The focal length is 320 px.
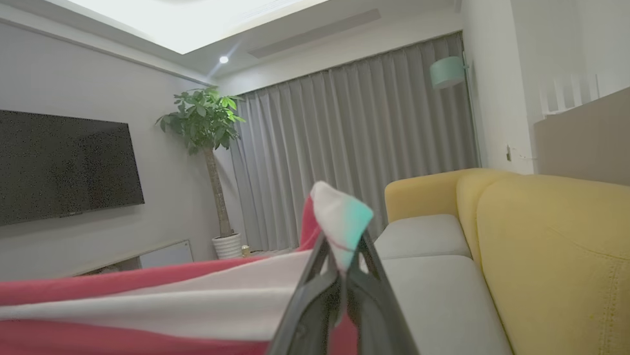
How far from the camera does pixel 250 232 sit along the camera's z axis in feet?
14.36

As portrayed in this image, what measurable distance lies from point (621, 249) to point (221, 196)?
3.67 metres

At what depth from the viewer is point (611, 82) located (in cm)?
119.0

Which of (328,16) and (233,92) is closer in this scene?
(328,16)

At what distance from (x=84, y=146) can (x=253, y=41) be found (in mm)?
2014

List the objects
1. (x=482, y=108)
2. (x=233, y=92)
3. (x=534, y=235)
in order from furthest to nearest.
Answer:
(x=233, y=92) → (x=482, y=108) → (x=534, y=235)

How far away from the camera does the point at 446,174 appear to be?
2.68 m

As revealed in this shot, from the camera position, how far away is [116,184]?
270.2 centimetres

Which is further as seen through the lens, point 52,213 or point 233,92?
point 233,92

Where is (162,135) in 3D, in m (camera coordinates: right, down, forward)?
(-1.541, -0.415, 3.408)

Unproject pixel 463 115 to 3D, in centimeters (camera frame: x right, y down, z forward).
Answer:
(161.6, -67.0, 340.2)

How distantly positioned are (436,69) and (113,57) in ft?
9.68

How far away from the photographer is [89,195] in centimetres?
248.8

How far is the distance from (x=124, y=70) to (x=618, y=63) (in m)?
3.64

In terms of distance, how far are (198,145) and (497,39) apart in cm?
296.2

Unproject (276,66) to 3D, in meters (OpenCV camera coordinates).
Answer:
(-0.471, -1.364, 4.143)

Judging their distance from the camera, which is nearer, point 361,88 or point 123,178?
point 123,178

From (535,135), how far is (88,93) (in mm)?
3235

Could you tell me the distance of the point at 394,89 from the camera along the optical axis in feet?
12.04

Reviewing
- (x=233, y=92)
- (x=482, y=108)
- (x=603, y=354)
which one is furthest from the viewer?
(x=233, y=92)

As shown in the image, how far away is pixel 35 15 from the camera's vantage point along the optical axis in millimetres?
2508

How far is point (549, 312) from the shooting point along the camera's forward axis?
17.45 inches

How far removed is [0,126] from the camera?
207.3 cm
